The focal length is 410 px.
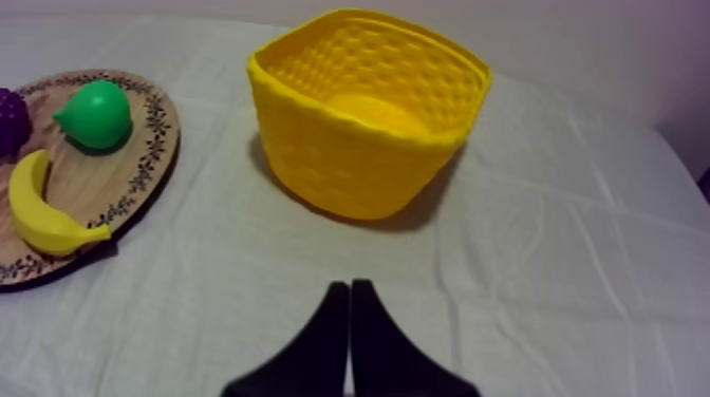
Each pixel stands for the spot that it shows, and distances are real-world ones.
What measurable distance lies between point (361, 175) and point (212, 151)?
160 mm

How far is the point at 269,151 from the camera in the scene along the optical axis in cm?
32.6

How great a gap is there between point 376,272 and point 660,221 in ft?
1.346

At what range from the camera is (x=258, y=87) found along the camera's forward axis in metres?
0.284

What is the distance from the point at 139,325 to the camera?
23.6 cm

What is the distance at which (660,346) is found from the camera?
0.310 m

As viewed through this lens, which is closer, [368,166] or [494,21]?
[368,166]

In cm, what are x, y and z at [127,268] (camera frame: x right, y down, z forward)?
(-17.6, 5.1, 26.2)

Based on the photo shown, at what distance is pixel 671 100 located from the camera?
613mm

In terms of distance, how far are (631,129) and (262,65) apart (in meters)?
0.632

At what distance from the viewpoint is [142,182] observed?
0.304 meters

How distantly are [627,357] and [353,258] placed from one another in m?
0.264

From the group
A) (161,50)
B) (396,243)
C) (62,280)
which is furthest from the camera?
(161,50)

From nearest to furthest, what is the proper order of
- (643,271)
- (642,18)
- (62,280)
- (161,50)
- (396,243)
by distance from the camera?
1. (62,280)
2. (396,243)
3. (643,271)
4. (161,50)
5. (642,18)

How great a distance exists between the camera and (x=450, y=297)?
0.309 metres

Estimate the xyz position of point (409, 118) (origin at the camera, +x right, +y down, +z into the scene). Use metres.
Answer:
(0.048, -0.092, 0.461)

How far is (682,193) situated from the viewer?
0.517 metres

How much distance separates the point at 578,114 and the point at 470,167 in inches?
11.51

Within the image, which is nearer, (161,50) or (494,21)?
(161,50)

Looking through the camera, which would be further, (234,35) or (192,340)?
(234,35)

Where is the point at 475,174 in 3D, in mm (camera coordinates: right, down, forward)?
(114, -26, 420)

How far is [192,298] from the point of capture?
10.29 inches

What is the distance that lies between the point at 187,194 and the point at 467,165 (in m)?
0.281
